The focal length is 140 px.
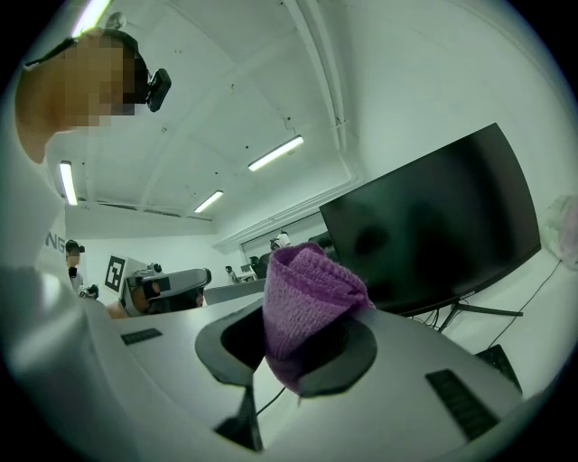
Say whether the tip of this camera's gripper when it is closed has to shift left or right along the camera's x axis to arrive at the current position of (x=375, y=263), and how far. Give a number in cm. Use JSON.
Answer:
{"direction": "right", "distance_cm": 22.2}

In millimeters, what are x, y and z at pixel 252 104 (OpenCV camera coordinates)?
(-612, -2086, 1820)

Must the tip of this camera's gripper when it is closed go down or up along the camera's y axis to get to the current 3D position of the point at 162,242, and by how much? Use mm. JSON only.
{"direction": "down", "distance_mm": 435}

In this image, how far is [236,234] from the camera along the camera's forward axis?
426.9 centimetres

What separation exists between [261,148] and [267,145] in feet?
0.540

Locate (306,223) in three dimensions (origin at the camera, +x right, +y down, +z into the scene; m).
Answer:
(0.551, -0.097, 4.089)

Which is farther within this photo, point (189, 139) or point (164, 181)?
point (164, 181)

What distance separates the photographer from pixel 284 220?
409.1 cm

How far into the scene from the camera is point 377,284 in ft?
0.970

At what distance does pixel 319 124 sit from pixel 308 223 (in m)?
2.630

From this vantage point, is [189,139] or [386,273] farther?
[189,139]

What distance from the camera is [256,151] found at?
297.4cm

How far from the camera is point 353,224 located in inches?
12.80

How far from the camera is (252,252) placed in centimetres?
496.7

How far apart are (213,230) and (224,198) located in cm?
169.3

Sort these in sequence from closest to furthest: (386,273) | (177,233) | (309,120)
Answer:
(386,273) < (309,120) < (177,233)

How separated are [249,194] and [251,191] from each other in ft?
0.375

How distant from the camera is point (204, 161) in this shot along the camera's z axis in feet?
8.752

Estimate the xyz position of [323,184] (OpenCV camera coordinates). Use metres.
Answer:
(0.971, -1.156, 3.592)

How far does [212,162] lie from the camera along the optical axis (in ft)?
9.292

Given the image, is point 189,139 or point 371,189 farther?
point 189,139

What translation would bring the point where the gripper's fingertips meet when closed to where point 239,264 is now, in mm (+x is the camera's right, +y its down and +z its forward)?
(-1876, 1435, 4910)

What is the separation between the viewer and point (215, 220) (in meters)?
5.315

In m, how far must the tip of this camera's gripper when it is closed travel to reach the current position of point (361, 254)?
0.286

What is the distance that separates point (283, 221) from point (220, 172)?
7.370ft

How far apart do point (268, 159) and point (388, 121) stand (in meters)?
2.087

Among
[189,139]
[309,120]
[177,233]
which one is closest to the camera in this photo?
[189,139]
